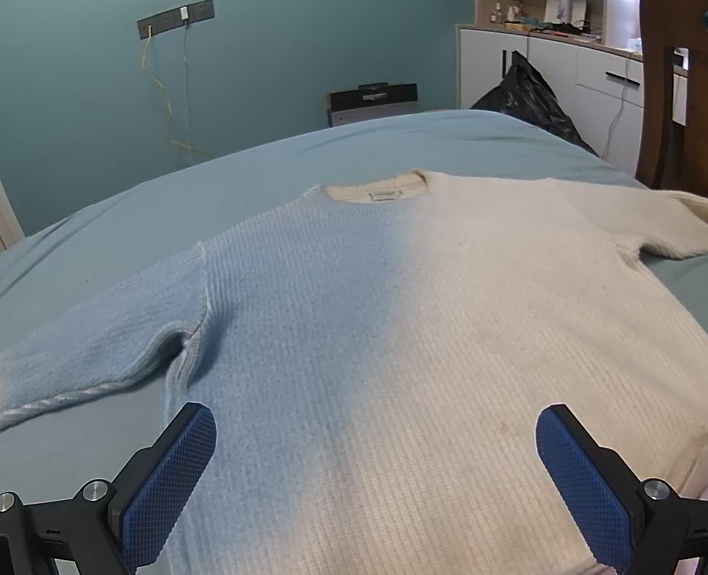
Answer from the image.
From where the camera sits, does the point at <515, 425> lie nearer than the point at <527, 228>? Answer: yes
For this image, determine the depth of the point at <651, 462>. Answer: 217 mm
Estimate depth: the point at <209, 431>. Answer: 103 mm
